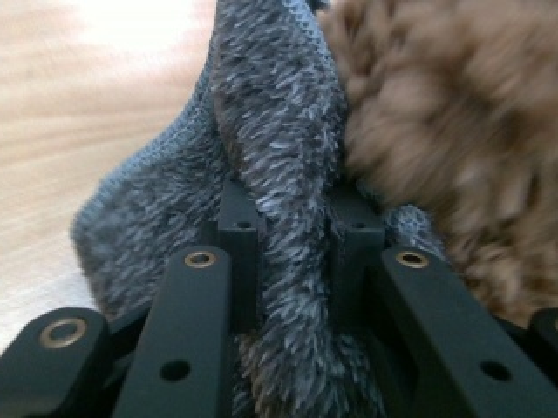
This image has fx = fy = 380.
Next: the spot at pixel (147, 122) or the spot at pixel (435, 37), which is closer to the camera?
The spot at pixel (435, 37).
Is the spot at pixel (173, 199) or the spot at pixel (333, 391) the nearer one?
The spot at pixel (333, 391).
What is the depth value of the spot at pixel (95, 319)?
Around 62 mm.
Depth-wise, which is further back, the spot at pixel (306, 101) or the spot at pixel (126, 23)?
The spot at pixel (126, 23).
